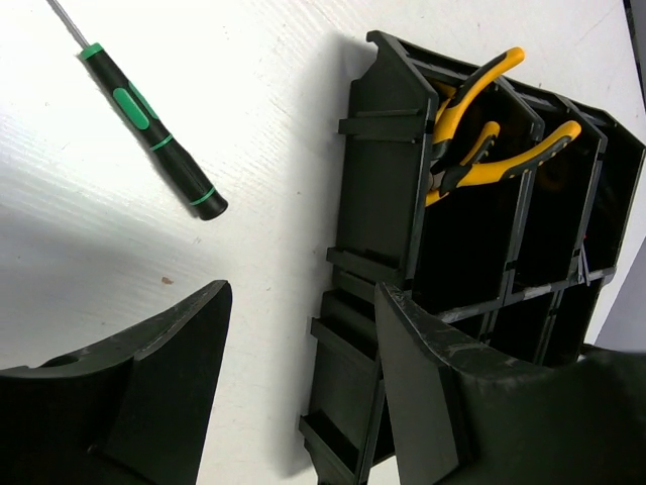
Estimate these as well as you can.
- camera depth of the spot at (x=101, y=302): 21 centimetres
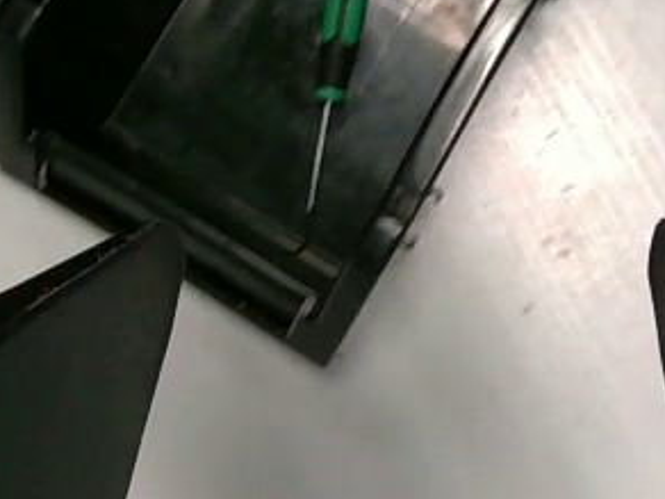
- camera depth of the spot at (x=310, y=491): 31 centimetres
